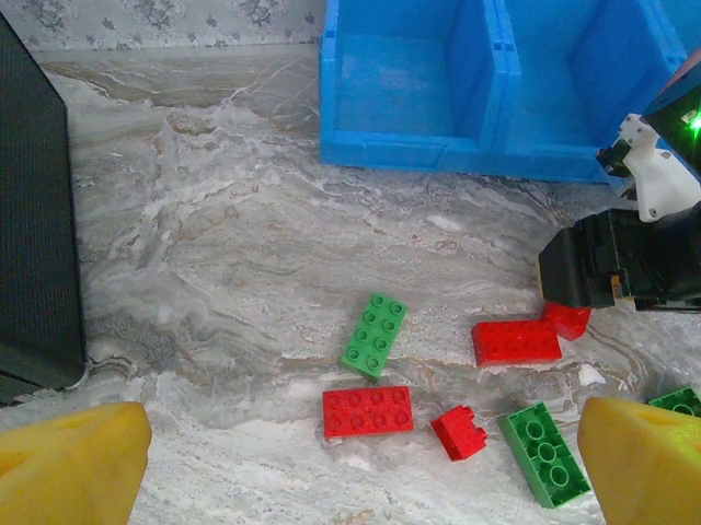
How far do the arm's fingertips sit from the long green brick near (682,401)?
35.5 centimeters

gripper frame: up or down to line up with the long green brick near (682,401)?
down

